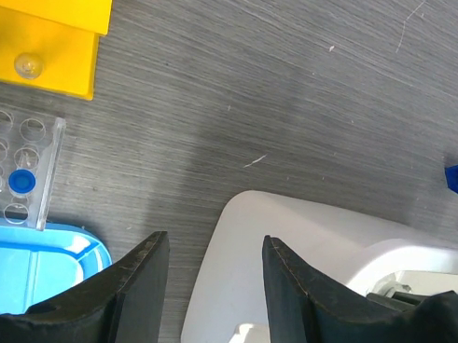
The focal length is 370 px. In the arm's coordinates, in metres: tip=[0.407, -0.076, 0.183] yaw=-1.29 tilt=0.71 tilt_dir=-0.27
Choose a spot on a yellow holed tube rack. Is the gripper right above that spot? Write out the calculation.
Yellow holed tube rack: pixel (20, 29)
Spot straight below the gripper: (132, 164)
Error right in the image ≈ -0.068 m
Error up in the image ≈ 0.093 m
Image right, in the arm's axes = (cos(yaw), sin(yaw)) = (cos(-1.29), sin(-1.29)) = (0.277, -0.961)
Image up, in the arm's axes = (-sin(yaw), cos(yaw)) = (0.961, 0.277)
Move = error right × image right + error up × image up = -0.068 × (0.277, -0.961) + 0.093 × (0.961, 0.277) = (0.071, 0.091) m
Target = tip + move = (0.407, -0.076) + (0.071, 0.091) = (0.478, 0.015) m
Distance to move = √(0.071² + 0.091²) = 0.115 m
Lined up (within 0.02 m)? 0.115 ≥ 0.02, so no
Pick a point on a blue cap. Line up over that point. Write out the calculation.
Blue cap: pixel (20, 181)
Spot straight below the gripper: (132, 164)
Error right in the image ≈ -0.074 m
Error up in the image ≈ 0.012 m (as if seen from straight overhead; perspective puts the point's pixel below the landing spot)
Image right, in the arm's axes = (cos(yaw), sin(yaw)) = (cos(-1.29), sin(-1.29)) = (0.277, -0.961)
Image up, in the arm's axes = (-sin(yaw), cos(yaw)) = (0.961, 0.277)
Move = error right × image right + error up × image up = -0.074 × (0.277, -0.961) + 0.012 × (0.961, 0.277) = (-0.009, 0.074) m
Target = tip + move = (0.407, -0.076) + (-0.009, 0.074) = (0.398, -0.002) m
Distance to move = √((-0.009)² + 0.074²) = 0.075 m
Lined up already (within 0.02 m)? 0.075 ≥ 0.02, so no
